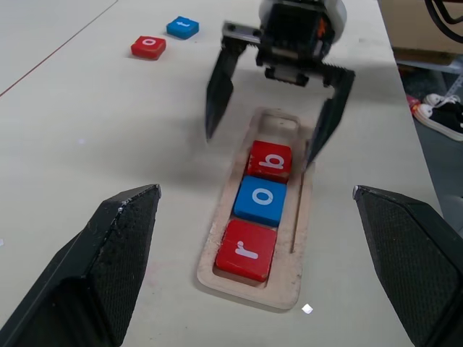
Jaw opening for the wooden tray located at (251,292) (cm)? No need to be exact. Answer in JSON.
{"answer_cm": 6}
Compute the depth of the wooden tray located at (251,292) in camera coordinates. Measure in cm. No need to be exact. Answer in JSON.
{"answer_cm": 16}
